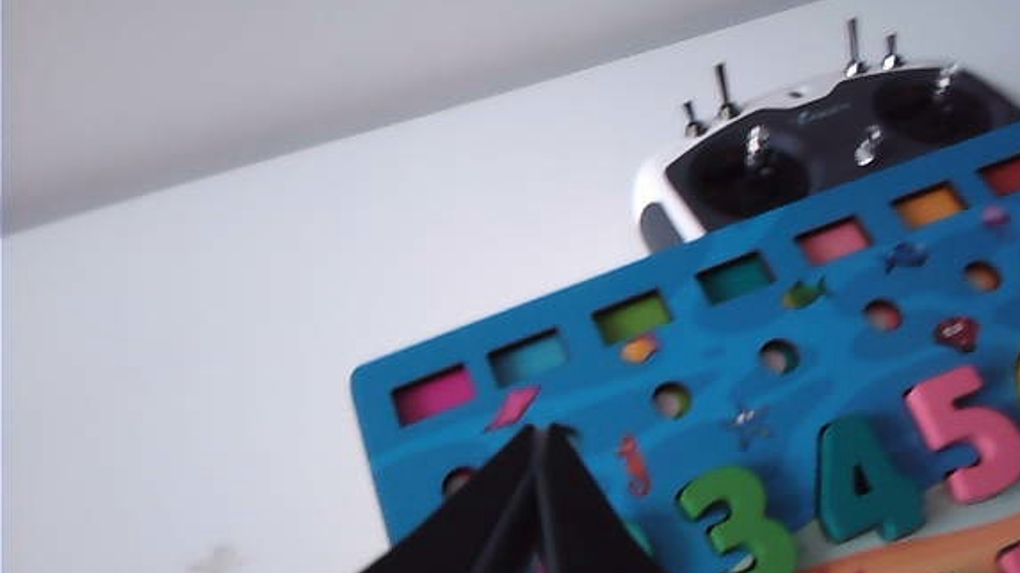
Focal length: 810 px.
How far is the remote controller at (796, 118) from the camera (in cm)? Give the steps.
Actual size ≈ 13.9 cm
Endpoints: (638, 176), (947, 64)
Size in the image = √((947 − 638)² + (176 − 64)²) = 329 px
Distance = focal length × actual size / size in the image = 810 × 13.9 / 329 = 34.2 cm
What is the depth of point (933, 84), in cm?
33.8
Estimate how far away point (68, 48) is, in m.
0.42
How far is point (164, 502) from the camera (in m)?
0.32
